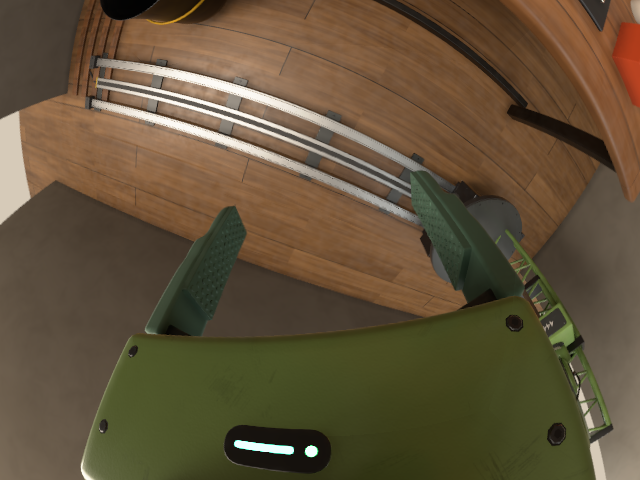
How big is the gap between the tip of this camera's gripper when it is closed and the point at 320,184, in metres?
1.005

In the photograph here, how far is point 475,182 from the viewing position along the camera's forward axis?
106.2cm

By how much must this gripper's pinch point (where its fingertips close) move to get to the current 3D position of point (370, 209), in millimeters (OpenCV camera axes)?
(243, -127, 1045)

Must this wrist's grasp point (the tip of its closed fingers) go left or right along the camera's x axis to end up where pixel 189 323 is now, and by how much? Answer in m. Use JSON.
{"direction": "left", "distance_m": 0.057}

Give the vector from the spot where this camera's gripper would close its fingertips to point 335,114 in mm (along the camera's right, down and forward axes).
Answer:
(61, -484, 774)

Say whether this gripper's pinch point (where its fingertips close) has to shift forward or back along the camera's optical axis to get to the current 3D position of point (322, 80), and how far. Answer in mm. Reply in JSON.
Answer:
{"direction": "forward", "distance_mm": 701}

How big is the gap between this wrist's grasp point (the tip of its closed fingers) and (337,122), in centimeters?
89.0

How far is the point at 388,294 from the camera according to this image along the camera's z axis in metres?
1.552

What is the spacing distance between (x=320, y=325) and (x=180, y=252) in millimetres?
874

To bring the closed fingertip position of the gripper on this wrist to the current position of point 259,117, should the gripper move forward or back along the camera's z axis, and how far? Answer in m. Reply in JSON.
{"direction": "forward", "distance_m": 0.779}

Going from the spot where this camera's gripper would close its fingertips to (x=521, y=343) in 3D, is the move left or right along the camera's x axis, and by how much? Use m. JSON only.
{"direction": "right", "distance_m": 0.037}

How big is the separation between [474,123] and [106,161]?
194.1 centimetres

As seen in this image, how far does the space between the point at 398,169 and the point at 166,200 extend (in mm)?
1209

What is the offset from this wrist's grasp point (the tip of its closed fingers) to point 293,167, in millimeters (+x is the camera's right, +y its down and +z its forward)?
(-115, -289, 891)

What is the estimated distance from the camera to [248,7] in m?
0.648

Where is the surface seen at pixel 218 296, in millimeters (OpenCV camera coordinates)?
(-50, 28, 113)

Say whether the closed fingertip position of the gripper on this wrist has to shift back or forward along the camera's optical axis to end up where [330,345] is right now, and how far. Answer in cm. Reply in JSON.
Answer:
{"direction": "back", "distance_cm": 9.9}

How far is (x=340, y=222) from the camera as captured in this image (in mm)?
1241

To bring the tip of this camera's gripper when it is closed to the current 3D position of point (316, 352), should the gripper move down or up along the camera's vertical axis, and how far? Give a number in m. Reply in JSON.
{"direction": "down", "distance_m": 0.043}

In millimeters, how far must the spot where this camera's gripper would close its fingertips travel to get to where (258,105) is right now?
967
